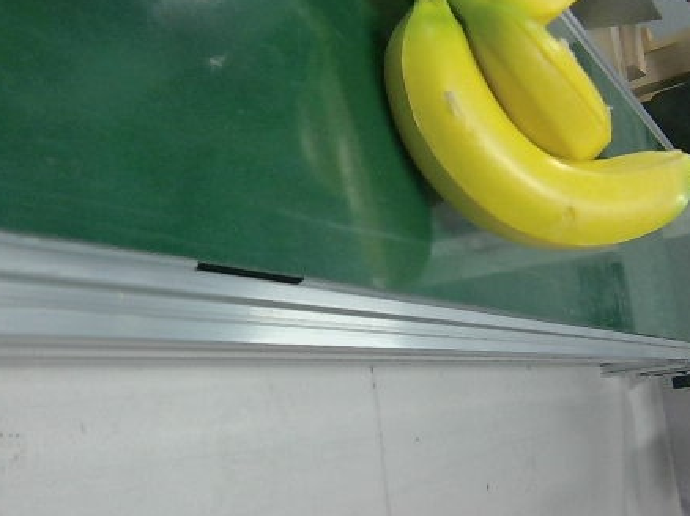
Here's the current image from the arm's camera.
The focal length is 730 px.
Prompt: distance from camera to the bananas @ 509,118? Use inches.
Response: 12.2 inches

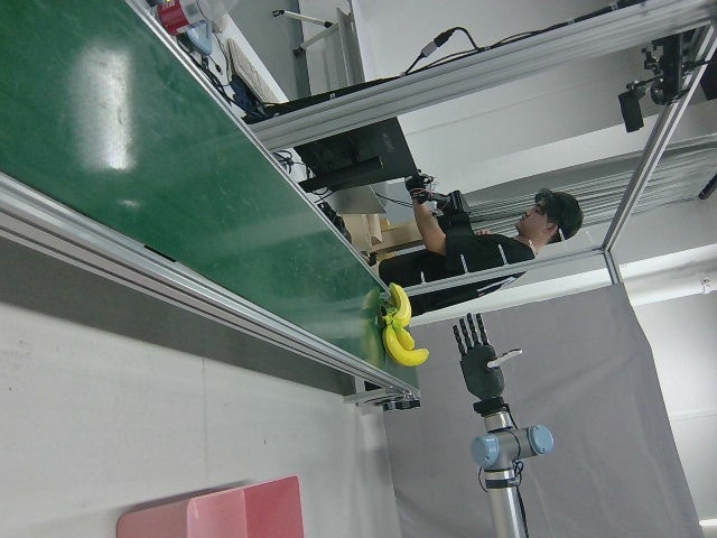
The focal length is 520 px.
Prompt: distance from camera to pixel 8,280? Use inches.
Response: 21.6 inches

